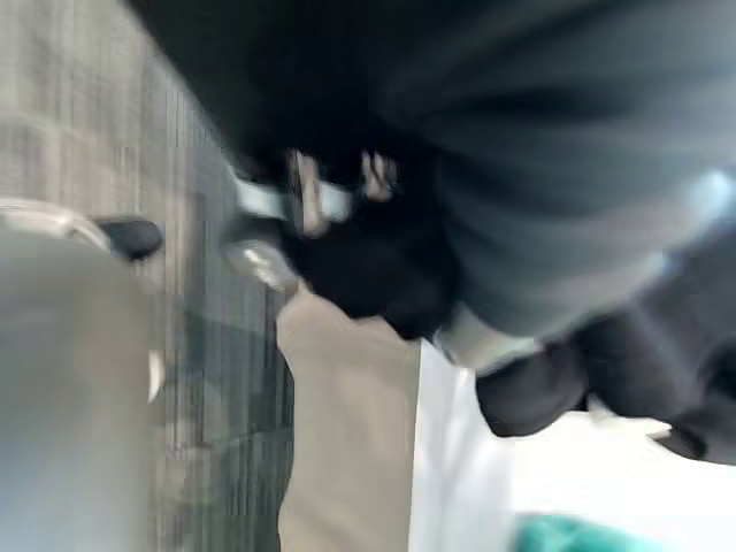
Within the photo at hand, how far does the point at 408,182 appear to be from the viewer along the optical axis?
89 millimetres

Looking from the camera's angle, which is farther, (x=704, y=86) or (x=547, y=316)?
(x=547, y=316)

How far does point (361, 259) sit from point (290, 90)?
4.6 centimetres

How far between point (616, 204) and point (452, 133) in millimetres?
30

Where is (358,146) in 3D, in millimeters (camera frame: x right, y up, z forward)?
(-5, 34, 84)

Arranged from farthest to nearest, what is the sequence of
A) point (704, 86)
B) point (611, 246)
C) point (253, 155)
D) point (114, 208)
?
point (114, 208) > point (253, 155) > point (611, 246) > point (704, 86)

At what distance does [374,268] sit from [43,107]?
0.694 metres

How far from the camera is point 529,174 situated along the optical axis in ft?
0.193

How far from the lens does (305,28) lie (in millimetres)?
56

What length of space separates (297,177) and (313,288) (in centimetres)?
3.4

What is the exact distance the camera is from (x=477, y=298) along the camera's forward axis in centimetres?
9.1

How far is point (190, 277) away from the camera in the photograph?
0.664m

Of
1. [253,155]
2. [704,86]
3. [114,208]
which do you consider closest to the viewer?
[704,86]

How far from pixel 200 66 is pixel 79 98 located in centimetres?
69.6

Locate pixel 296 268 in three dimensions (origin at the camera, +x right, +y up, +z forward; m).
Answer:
(-0.026, 0.006, 0.111)

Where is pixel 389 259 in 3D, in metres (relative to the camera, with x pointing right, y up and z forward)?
(0.003, 0.008, 0.096)

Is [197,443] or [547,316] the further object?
[197,443]

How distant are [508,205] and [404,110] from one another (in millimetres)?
26

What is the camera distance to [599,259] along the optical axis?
6.7 cm

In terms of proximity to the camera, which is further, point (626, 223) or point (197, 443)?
point (197, 443)

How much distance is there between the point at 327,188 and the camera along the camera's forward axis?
0.103 meters

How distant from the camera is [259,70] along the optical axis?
65mm

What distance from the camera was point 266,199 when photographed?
10.5 cm
